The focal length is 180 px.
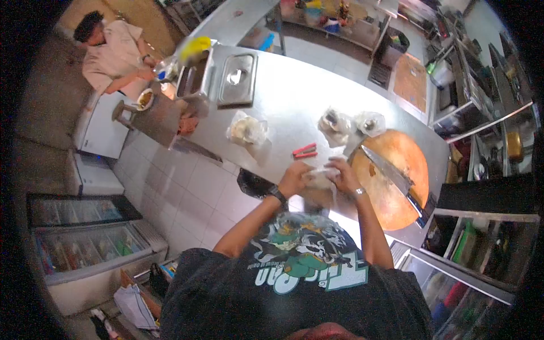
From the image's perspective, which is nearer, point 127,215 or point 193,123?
point 193,123

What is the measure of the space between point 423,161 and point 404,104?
4.078ft

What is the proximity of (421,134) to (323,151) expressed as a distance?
1.601 ft

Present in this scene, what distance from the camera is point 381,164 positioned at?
0.562m

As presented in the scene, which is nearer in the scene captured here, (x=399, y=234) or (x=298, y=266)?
(x=298, y=266)

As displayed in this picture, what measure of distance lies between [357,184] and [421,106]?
5.639 feet

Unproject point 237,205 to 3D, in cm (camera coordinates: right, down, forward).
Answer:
(-33.6, 28.4, 141.6)

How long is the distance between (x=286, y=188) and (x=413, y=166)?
521 mm

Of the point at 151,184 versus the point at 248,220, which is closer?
the point at 248,220

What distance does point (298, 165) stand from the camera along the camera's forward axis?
1.741 ft

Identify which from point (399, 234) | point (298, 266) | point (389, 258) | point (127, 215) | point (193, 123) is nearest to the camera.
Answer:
point (298, 266)

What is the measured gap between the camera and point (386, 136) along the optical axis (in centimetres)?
57.6

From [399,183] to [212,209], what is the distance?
1426 millimetres

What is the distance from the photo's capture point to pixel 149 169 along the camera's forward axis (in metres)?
1.564

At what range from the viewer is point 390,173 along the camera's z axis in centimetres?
55.3

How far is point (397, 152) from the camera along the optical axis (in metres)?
0.558

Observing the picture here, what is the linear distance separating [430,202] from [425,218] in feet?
0.249

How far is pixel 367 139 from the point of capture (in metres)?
0.584

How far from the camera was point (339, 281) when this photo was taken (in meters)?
0.226

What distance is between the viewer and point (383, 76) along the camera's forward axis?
1.373 m

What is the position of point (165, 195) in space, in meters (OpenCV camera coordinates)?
(-1.196, 0.260, 1.564)

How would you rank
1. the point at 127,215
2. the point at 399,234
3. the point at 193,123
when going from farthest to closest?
the point at 127,215 → the point at 193,123 → the point at 399,234

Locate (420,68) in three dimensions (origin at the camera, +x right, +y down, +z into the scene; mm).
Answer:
(1789, -1291, 1339)
